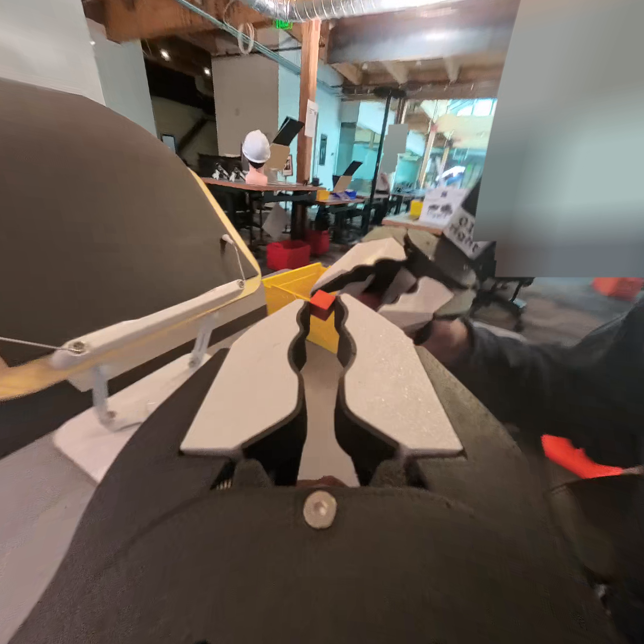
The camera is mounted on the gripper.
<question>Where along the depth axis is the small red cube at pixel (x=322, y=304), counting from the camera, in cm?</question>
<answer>13.5 cm.</answer>
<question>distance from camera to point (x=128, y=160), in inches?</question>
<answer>13.9 in.</answer>
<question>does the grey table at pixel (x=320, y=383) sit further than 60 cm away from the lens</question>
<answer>No.</answer>
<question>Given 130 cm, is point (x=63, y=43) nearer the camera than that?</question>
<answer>No.</answer>
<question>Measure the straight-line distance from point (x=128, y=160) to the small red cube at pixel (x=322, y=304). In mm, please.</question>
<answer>389 mm.</answer>
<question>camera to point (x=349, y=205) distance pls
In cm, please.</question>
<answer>398.2 cm.</answer>
